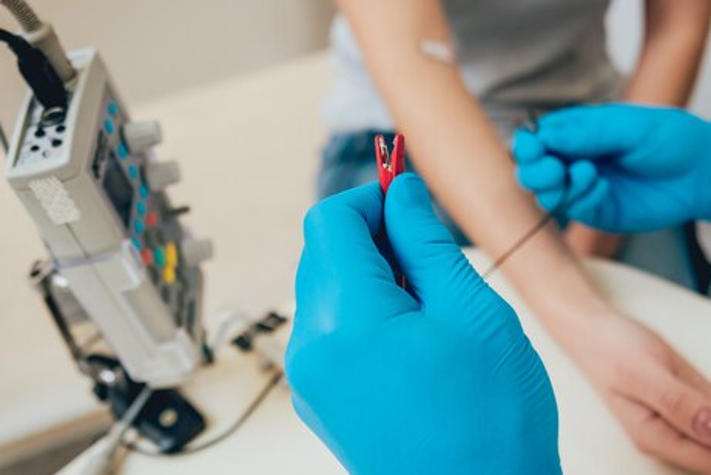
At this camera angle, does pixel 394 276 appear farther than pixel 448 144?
No

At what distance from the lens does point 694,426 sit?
0.54 metres

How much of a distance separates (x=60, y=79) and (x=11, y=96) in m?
0.04

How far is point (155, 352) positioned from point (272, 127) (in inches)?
33.1

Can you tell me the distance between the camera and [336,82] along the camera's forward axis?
42.7 inches

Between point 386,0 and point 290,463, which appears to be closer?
point 290,463

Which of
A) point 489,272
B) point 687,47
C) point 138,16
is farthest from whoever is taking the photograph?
point 138,16

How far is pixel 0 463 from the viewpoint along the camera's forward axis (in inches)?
25.1

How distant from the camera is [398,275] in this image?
0.44 metres

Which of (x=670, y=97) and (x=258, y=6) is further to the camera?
(x=258, y=6)

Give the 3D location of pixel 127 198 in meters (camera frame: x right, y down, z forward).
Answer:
(-0.18, -0.03, 0.59)

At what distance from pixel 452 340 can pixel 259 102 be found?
116 cm

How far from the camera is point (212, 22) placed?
155 centimetres

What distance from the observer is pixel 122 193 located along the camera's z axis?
58 centimetres

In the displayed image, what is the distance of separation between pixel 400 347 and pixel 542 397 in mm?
95

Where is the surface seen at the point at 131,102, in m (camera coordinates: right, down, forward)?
(-0.46, -0.28, 1.50)

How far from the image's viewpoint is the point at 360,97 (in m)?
1.03

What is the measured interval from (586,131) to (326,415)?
1.46 feet

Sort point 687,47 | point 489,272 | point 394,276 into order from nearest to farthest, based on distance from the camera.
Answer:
point 394,276 < point 489,272 < point 687,47

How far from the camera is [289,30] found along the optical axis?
1.70m

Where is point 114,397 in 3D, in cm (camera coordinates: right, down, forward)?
(-22, 15, 69)

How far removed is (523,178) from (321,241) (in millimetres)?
368

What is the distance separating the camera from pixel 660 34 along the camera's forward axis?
1048 mm
